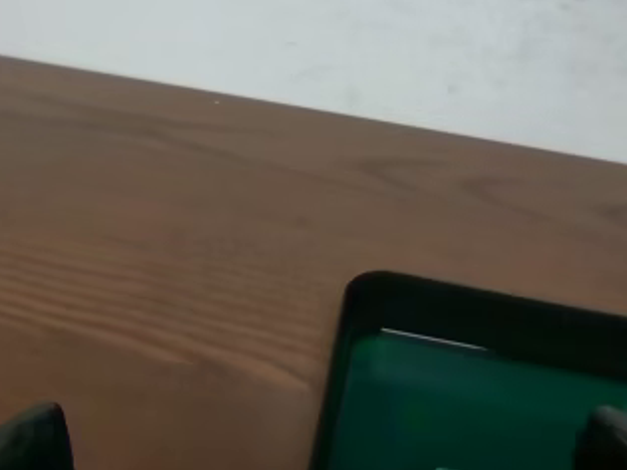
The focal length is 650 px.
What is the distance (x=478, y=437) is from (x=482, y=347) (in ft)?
0.193

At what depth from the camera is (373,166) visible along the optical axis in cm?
53.0

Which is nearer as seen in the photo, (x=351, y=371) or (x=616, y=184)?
(x=351, y=371)

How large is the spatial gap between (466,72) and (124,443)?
42.6cm

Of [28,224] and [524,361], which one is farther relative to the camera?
[28,224]

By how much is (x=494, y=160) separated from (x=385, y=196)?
0.134m

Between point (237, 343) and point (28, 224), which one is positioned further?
point (28, 224)

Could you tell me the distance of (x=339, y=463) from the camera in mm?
287

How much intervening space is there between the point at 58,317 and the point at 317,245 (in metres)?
0.163

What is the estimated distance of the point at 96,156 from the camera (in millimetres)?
495

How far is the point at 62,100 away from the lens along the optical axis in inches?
22.63

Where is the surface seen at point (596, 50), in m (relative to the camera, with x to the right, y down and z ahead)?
(0.240, -0.156, 0.536)

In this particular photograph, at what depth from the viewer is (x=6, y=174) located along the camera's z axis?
461 mm

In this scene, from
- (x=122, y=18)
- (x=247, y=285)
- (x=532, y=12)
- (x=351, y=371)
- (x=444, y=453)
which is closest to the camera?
(x=444, y=453)

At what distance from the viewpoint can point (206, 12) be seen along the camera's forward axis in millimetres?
581

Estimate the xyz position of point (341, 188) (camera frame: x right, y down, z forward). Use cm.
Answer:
(2.1, -3.6, 49.3)

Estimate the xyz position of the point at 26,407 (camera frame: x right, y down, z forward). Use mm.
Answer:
(-129, 78, 296)

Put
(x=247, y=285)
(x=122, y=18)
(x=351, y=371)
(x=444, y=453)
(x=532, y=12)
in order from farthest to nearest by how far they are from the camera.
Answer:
(x=122, y=18)
(x=532, y=12)
(x=247, y=285)
(x=351, y=371)
(x=444, y=453)

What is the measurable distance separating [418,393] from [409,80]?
0.336m

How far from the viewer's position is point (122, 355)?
32.9 cm

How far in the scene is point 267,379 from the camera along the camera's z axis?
32.6 cm

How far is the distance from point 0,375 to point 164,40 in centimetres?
38.5

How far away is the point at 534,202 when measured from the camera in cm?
50.7
